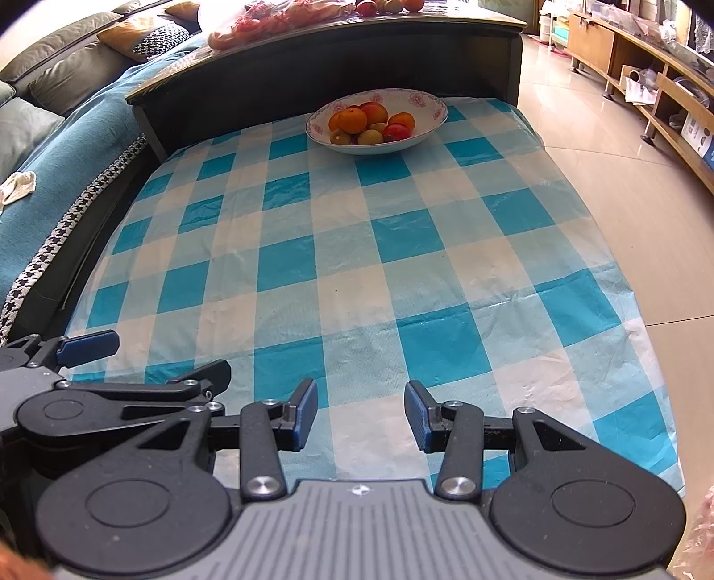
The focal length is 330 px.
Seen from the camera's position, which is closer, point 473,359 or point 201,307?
point 473,359

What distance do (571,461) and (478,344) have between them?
0.169 meters

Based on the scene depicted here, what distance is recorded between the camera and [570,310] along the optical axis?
21.5 cm

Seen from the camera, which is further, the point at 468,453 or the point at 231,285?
the point at 231,285

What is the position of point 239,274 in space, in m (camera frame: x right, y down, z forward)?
(-0.114, -0.034, 0.298)

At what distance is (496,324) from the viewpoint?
22.6 centimetres

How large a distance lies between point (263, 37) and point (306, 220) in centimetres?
32.2

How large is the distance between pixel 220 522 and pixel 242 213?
356 millimetres

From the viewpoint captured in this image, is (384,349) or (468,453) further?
(384,349)

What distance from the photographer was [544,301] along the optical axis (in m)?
0.225

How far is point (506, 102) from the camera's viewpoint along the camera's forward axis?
422 millimetres

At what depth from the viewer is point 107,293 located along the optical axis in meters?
0.310

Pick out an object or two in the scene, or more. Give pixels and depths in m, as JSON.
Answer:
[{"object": "dark raised ledge", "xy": [387, 55], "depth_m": 0.377}, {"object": "checked cloth", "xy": [285, 267], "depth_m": 0.294}]

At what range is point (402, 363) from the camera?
0.226 meters

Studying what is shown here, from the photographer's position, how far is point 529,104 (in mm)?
949

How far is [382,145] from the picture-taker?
0.322 metres

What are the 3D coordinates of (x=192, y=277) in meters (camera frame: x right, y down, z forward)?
(-0.170, -0.033, 0.306)

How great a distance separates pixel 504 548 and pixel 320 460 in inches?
6.90
